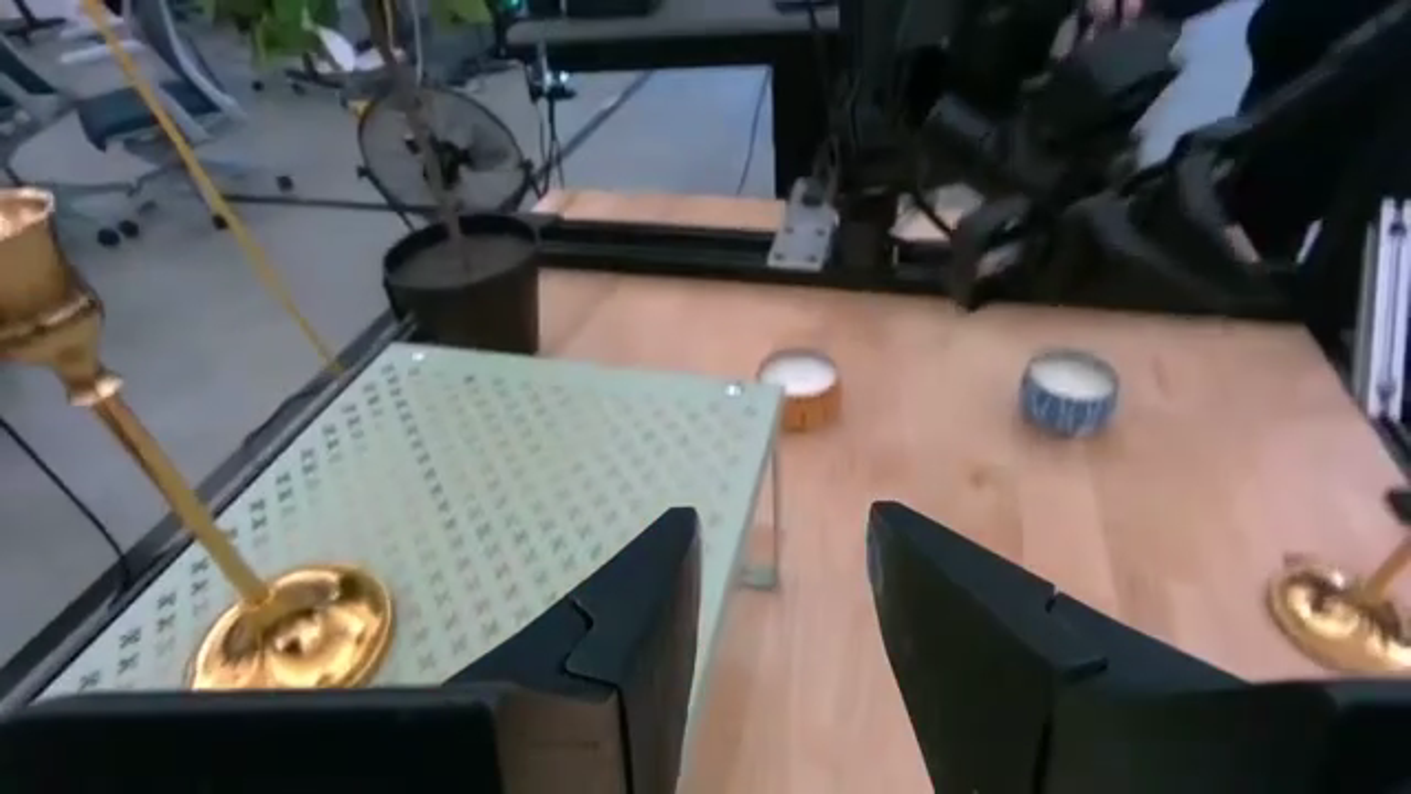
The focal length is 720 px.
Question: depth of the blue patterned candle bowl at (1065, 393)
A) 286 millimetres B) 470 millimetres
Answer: B

